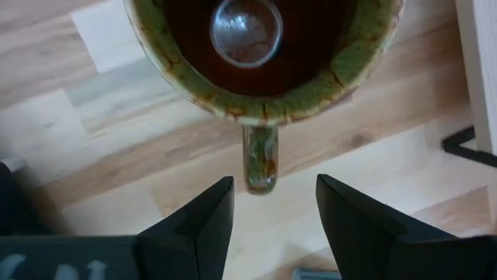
Q1. Along the hand's own axes, what displacement gets it to the brown mug, in centimeters? Answer in a sentence.
A1. Go 0.5 cm to the left, 0.7 cm up and 1.2 cm forward.

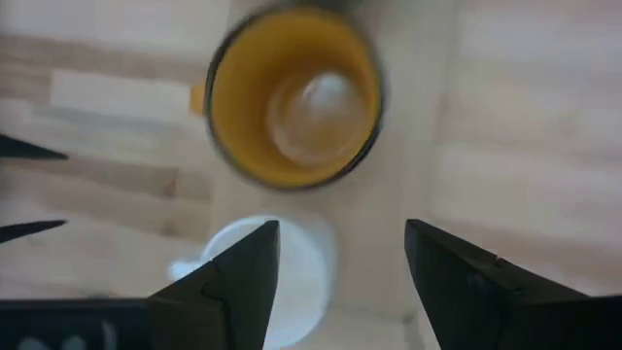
Q2. Along the hand's own axes, what displacement gets it to the yellow-orange mug at (295, 97), in centimeters? Answer in a sentence.
A2. Go 2.6 cm to the left, 2.1 cm up and 20.2 cm forward.

